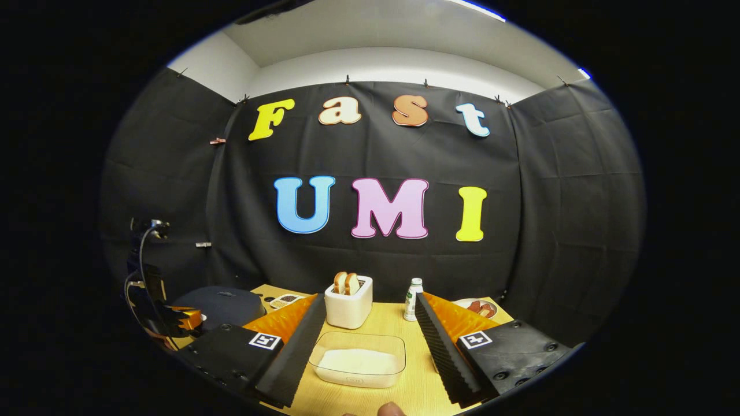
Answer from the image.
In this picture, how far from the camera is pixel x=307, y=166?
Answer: 876 millimeters
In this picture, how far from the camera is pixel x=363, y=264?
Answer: 839 millimeters
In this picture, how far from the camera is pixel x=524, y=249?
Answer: 766 millimeters
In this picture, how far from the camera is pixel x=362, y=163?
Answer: 875 millimeters
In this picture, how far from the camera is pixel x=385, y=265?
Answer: 835 millimeters
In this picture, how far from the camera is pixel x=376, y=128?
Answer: 891 millimeters
